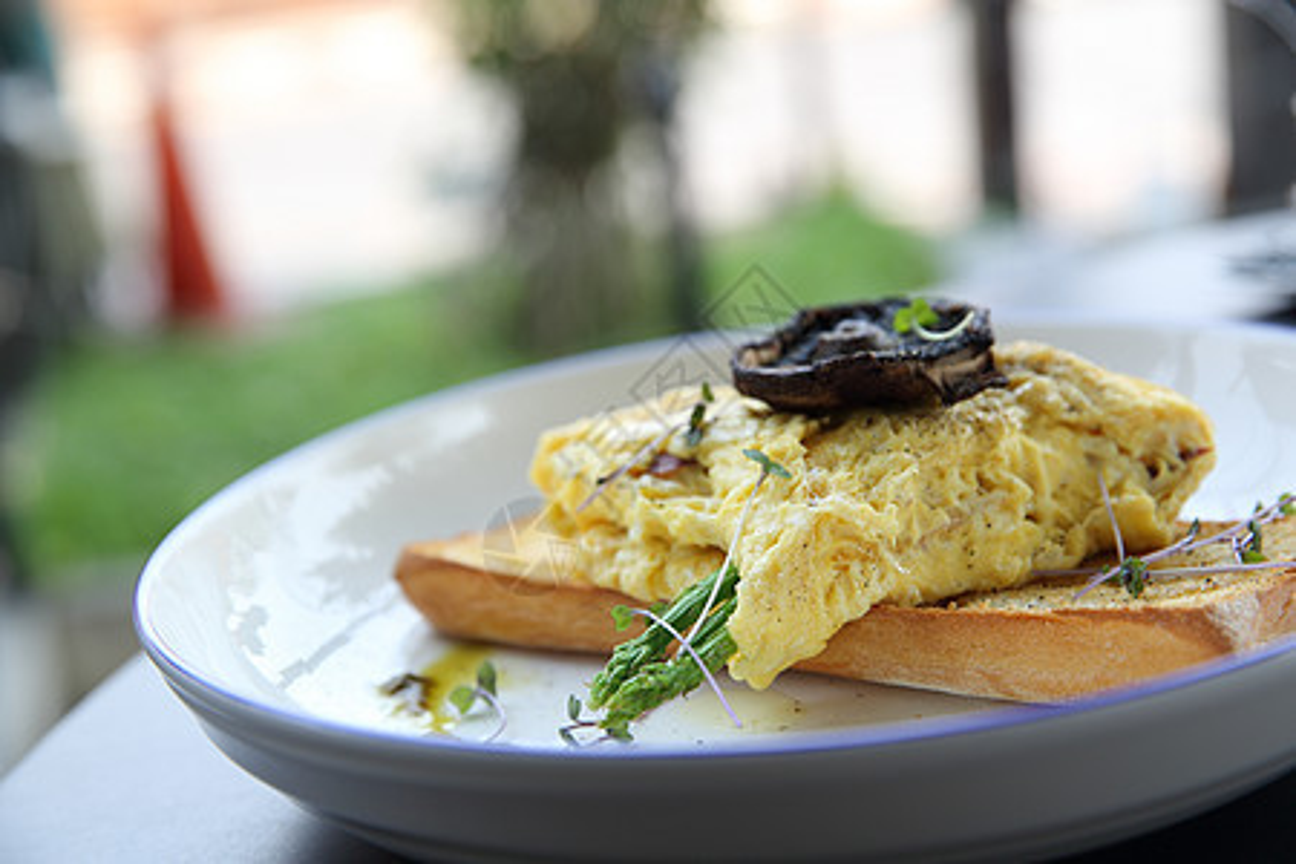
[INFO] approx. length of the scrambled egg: 13.6 cm
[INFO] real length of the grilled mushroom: 5.4 cm
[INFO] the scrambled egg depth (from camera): 40.0 cm
